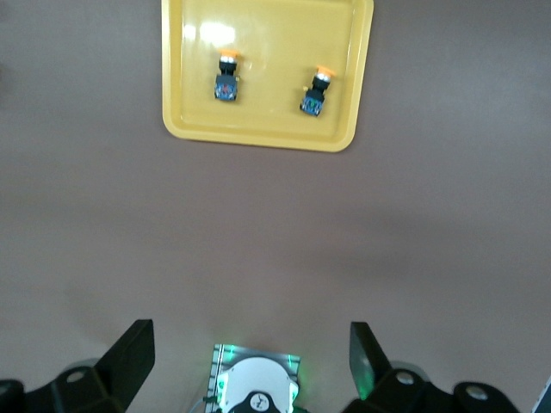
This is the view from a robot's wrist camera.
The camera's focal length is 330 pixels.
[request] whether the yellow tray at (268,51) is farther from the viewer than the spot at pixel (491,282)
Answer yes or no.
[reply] no
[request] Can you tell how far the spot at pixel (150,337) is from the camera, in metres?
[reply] The depth is 0.147 m.
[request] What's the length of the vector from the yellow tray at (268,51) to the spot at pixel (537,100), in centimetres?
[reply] My estimate is 48.2 cm.
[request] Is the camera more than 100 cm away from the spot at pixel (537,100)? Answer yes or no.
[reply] no
